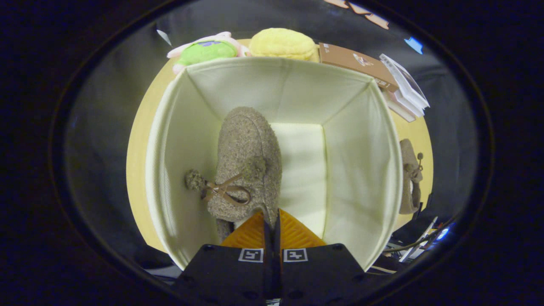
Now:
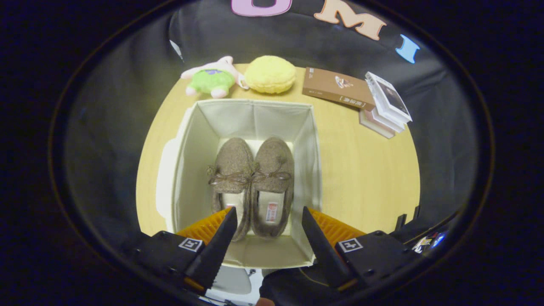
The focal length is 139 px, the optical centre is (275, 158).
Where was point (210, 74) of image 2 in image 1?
[204, 46]
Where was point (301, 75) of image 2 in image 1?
[316, 50]
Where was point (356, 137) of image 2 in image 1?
hidden
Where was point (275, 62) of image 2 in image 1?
[287, 32]
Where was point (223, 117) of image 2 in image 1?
[230, 90]
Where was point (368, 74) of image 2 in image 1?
[382, 56]
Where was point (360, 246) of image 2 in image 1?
on the gripper
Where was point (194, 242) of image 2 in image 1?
on the gripper
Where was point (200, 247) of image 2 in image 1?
on the gripper
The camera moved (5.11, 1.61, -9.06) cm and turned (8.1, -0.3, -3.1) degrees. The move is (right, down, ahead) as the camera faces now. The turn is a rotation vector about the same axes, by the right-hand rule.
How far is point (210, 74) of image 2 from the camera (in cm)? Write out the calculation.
Same point in image 1: (204, 46)
Lens distortion: too large to triangulate
Depth ≈ 30.3 cm
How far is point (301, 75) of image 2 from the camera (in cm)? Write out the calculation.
Same point in image 1: (316, 50)
Lens distortion: too large to triangulate
Depth ≈ 46.6 cm
